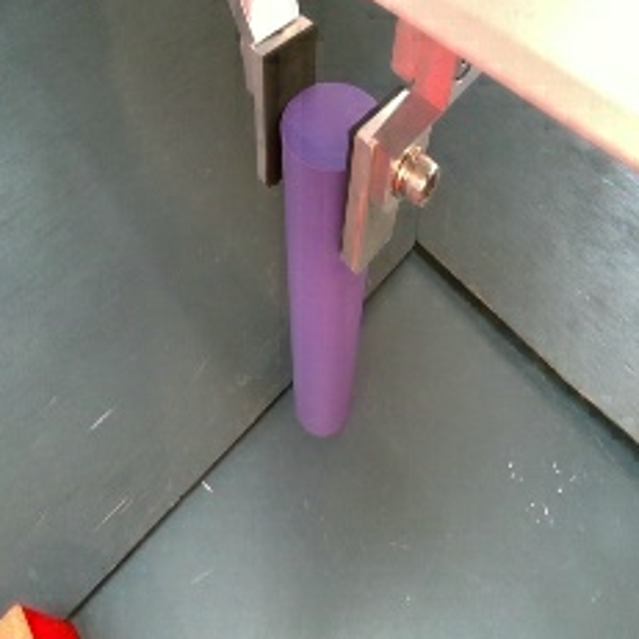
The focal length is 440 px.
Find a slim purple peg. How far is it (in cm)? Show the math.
Position in the image: (325, 297)
Edges: (310, 432), (330, 84)
Span in the image = √((330 − 310)² + (432 − 84)²) = 349 px
Real span ≈ 14.7 cm
Depth = focal length × real span / span in the image = 440 × 14.7 / 349 = 18.5 cm
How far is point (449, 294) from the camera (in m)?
0.289
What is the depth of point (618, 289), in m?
0.234
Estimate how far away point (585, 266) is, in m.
0.243
